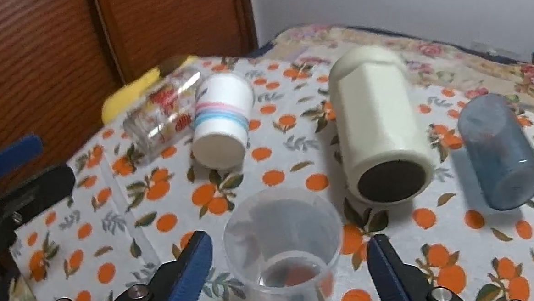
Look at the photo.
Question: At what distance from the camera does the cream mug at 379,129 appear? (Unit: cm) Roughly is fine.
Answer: Looks like 19 centimeters.

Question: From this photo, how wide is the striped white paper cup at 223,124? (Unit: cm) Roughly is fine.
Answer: Best guess: 5 centimeters.

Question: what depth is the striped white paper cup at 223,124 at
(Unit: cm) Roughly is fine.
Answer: The camera is 25 centimeters from the striped white paper cup at 223,124.

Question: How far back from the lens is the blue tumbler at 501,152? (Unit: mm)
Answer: Around 187 millimeters.

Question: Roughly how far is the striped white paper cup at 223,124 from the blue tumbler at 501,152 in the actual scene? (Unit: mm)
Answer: Estimated: 243 millimeters.

